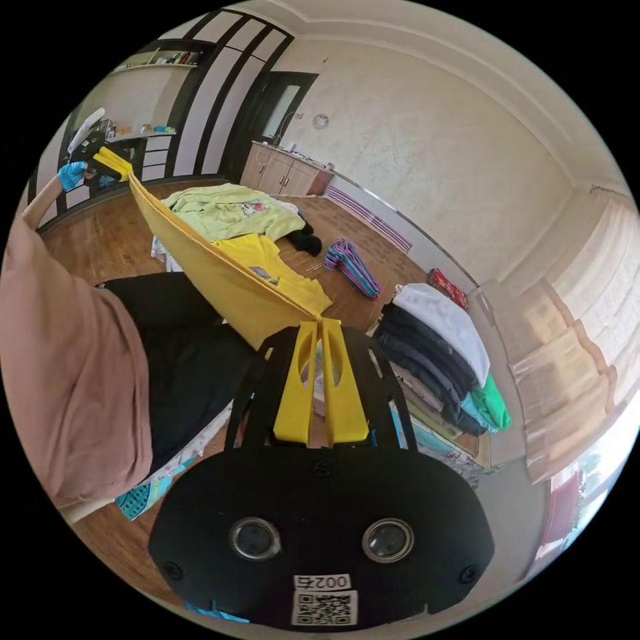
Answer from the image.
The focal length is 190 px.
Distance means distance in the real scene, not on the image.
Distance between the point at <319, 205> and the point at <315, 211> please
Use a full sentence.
The real-world distance between the point at <319, 205> and the point at <315, 211> is approximately 0.31m.
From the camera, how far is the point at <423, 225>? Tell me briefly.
The point at <423, 225> is at a depth of 2.13m.
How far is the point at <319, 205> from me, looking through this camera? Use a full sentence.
Along the camera's viewing axis, the point at <319, 205> is 2.03m out.
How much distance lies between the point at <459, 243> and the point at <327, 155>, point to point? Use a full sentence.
The Euclidean distance from the point at <459, 243> to the point at <327, 155> measures 2.25m.
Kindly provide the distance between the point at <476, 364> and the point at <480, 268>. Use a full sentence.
The distance from the point at <476, 364> to the point at <480, 268> is 2.51m.
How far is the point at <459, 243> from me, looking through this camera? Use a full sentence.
Looking through the camera, the point at <459, 243> is about 2.04m away.
